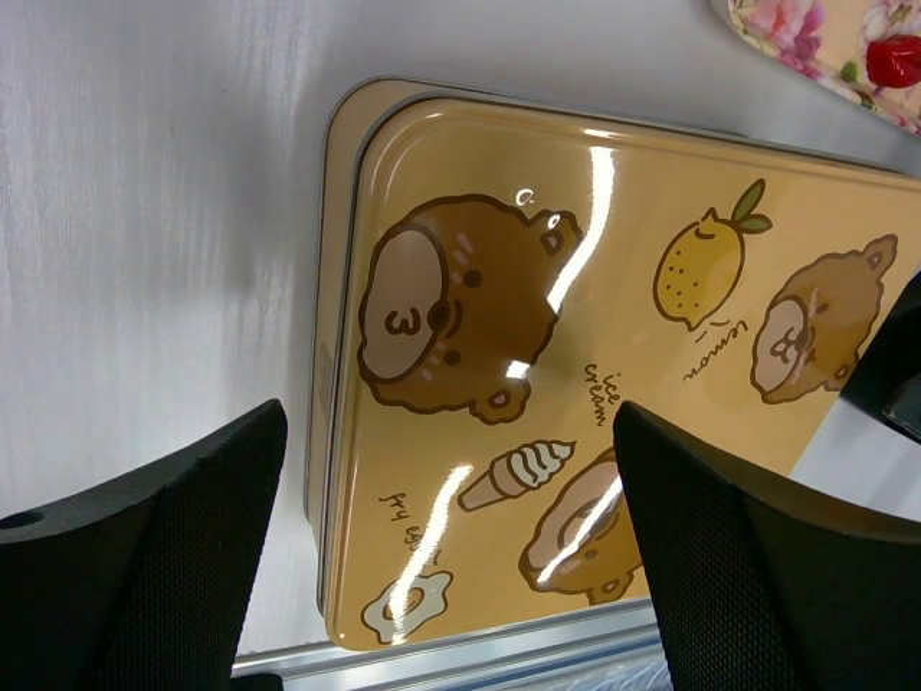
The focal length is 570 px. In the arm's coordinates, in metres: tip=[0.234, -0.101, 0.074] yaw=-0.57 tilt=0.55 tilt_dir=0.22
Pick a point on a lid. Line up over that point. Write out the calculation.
Lid: pixel (576, 288)
Going straight down, the gripper lands at: (446, 414)
Gap right in the picture ≈ 0.034 m
Gap up in the picture ≈ 0.032 m
Picture right, in the arm's axes = (cos(yaw), sin(yaw)) = (cos(-0.57), sin(-0.57)) = (0.842, -0.540)
Picture up, in the arm's axes = (-sin(yaw), cos(yaw)) = (0.540, 0.842)
Move = gap right × picture right + gap up × picture up = 0.034 × (0.842, -0.540) + 0.032 × (0.540, 0.842) = (0.046, 0.009) m
Target = tip + move = (0.234, -0.101) + (0.046, 0.009) = (0.280, -0.092) m
Length of the move = √(0.046² + 0.009²) = 0.047 m
Lined up before moving (within 0.02 m)? 0.047 ≥ 0.02, so no
